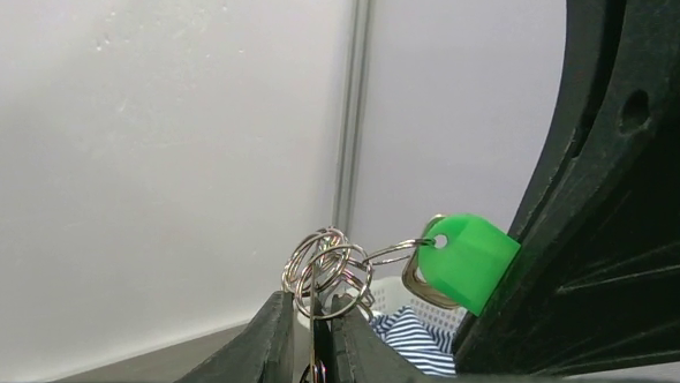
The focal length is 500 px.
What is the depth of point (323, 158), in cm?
95.2
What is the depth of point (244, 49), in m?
0.778
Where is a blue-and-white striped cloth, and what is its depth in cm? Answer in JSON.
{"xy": [421, 342], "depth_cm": 78.6}
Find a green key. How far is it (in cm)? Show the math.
Pixel: (462, 264)
Edge pixels: (440, 292), (486, 220)
Span in pixels = √((486 - 440)² + (292 - 220)²) = 85 px
Actual span ≈ 2.2 cm
Depth = focal length × actual span / span in pixels = 500 × 2.2 / 85 = 12.9 cm
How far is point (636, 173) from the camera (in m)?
0.108
